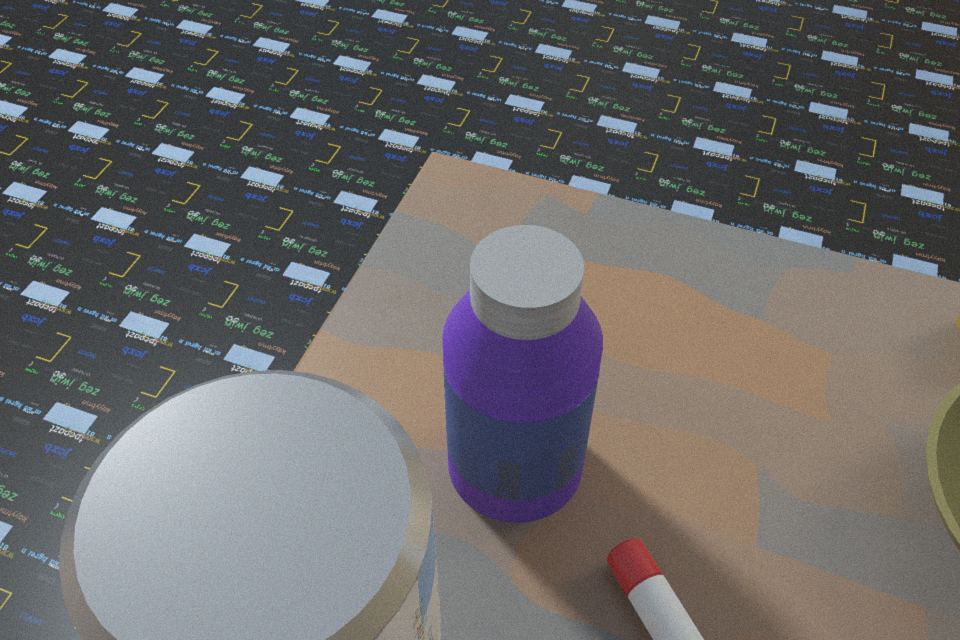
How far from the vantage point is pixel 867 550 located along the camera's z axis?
299 mm

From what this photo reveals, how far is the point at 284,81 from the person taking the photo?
1.640 meters

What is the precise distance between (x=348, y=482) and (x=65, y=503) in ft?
3.412

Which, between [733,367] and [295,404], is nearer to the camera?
[295,404]

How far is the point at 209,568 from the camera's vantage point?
177 mm

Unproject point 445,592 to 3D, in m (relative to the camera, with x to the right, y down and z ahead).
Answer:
(-0.011, 0.085, 0.289)

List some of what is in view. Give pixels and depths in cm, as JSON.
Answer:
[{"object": "bottle", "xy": [520, 375], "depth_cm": 24.9}]

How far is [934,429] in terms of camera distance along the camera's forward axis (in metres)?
0.298

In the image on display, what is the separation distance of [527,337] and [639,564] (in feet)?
0.285

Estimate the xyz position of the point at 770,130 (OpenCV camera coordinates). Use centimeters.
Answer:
(48.6, -31.7, 155.4)

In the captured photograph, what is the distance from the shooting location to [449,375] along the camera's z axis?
26.6 centimetres

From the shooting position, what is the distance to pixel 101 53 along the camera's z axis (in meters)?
1.694

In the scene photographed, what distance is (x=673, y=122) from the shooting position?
1.568 metres

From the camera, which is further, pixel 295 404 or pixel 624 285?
pixel 624 285

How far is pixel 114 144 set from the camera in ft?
5.012

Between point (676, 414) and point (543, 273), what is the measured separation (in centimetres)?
11.5

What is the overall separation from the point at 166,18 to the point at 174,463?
177.1cm

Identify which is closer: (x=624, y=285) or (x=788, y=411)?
(x=788, y=411)
